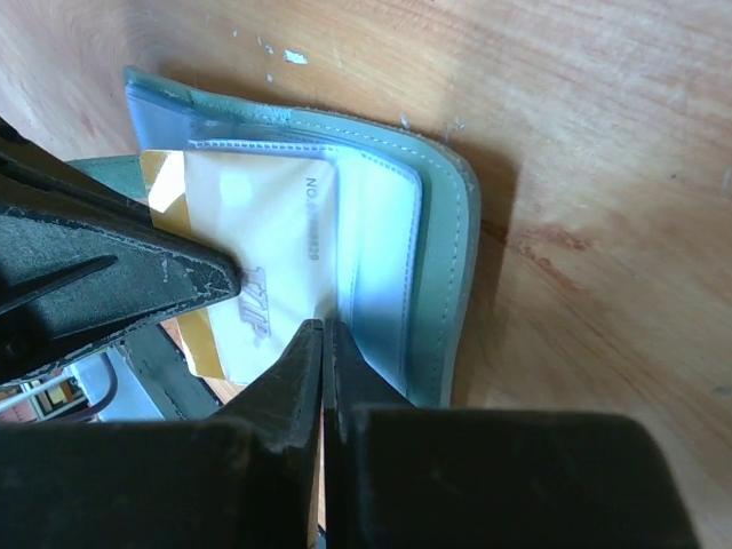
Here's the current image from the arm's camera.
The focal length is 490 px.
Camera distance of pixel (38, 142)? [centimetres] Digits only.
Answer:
37.0
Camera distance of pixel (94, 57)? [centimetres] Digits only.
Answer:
21.6
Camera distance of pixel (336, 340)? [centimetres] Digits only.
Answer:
12.1
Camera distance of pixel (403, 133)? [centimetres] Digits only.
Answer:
10.4
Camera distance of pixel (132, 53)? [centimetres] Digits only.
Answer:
18.7
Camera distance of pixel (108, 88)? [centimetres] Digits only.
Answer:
21.9
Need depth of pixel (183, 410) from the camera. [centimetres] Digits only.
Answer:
33.8
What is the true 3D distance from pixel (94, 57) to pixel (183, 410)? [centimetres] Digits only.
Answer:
23.2
